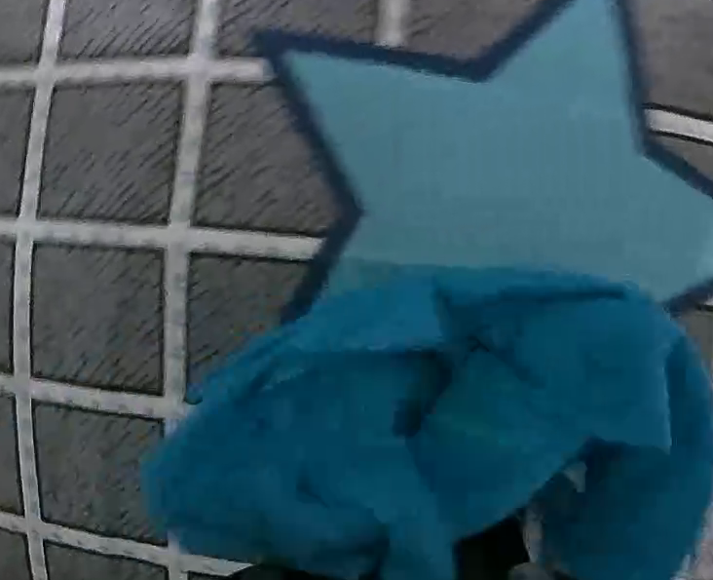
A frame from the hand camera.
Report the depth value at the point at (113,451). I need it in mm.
122 millimeters
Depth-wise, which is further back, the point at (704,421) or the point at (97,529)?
the point at (97,529)
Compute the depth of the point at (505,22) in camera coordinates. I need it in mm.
113 millimeters
